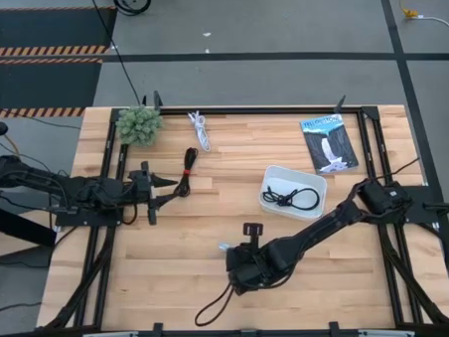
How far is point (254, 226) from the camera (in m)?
0.85
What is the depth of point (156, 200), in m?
0.88
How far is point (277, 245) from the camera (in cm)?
69.9
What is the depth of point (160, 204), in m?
0.92
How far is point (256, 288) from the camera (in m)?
0.84
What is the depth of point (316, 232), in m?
0.68
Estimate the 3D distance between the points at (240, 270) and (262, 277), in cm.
5.2
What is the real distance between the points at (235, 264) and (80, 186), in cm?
46.2
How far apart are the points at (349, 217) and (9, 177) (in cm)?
83.4
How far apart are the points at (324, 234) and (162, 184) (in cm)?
49.7
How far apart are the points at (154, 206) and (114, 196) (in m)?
0.12
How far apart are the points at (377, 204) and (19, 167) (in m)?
0.89
